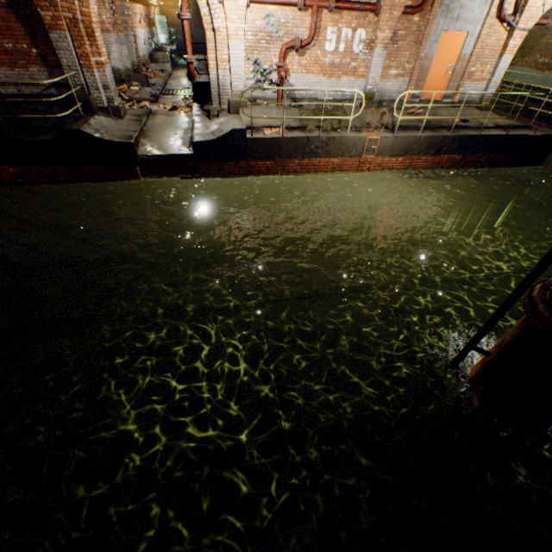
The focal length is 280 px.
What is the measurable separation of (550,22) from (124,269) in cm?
1820

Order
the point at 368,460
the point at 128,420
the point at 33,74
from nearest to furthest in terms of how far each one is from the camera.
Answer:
the point at 368,460 → the point at 128,420 → the point at 33,74

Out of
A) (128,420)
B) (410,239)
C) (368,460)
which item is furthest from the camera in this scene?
(410,239)

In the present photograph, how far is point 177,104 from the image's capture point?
12.0 metres

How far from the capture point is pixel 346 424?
7383 mm

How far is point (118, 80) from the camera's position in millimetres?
12766

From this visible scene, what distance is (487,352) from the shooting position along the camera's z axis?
12.5 feet

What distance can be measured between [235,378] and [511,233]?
16.2 metres

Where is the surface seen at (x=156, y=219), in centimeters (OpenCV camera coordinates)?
(-437, -207, 1010)

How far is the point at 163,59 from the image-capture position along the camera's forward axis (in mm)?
20016

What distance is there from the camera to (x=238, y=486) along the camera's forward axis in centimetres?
617

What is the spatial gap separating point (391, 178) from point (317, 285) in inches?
199

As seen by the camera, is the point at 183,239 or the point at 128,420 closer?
the point at 128,420

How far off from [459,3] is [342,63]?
4.14 metres

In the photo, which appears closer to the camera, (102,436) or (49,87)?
(102,436)

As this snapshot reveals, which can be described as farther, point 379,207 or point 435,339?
point 379,207

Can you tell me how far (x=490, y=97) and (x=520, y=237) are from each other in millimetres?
7408

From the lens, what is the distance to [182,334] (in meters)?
9.41

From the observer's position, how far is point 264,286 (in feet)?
35.8

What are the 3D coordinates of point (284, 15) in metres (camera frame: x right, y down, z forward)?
(0.26, -8.18, 8.66)

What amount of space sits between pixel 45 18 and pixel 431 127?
12672 mm

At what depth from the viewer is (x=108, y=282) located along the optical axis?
33.8 feet

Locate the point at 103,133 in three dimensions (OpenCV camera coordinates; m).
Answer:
(-5.08, -4.22, 8.16)
